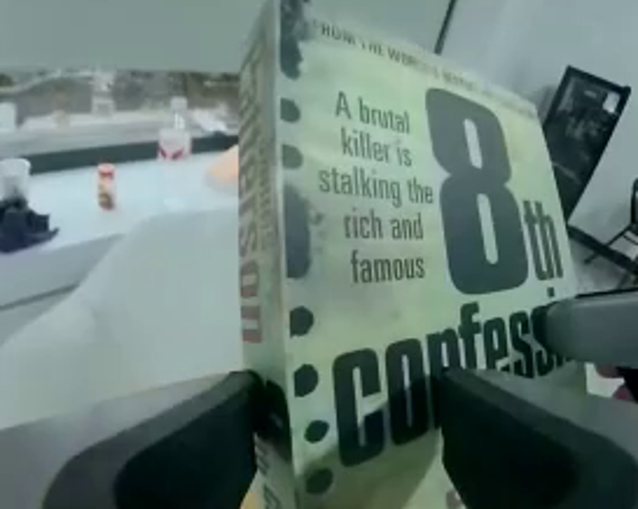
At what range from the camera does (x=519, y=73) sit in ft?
5.730

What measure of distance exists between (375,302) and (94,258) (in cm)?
65.1

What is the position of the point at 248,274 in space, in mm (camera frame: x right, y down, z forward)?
(-20, 6, 100)

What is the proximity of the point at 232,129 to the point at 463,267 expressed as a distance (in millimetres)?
1040

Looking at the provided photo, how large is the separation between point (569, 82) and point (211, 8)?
6.037 ft

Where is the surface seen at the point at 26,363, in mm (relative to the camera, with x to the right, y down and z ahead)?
(-337, 137, 349)

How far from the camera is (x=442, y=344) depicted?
104 mm

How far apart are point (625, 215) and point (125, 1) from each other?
271.3cm

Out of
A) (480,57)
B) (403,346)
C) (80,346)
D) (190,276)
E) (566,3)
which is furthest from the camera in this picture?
(566,3)

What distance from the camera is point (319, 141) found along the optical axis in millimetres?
93

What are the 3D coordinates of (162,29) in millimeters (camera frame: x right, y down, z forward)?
(-344, -469, 627)

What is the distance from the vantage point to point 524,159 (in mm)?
126

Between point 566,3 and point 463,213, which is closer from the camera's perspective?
point 463,213

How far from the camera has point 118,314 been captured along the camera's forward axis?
0.449 metres

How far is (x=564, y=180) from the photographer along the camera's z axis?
1.712m

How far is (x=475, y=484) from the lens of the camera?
0.260 feet

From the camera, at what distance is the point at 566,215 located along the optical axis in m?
1.771

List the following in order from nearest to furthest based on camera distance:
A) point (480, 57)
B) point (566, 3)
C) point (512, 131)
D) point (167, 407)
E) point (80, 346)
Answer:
1. point (167, 407)
2. point (512, 131)
3. point (80, 346)
4. point (480, 57)
5. point (566, 3)

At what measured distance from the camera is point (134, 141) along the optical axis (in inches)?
32.99

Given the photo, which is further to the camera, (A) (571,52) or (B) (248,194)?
(A) (571,52)

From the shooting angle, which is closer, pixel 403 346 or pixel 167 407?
pixel 167 407

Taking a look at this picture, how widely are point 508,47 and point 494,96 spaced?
1.821m

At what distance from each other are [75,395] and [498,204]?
475 millimetres
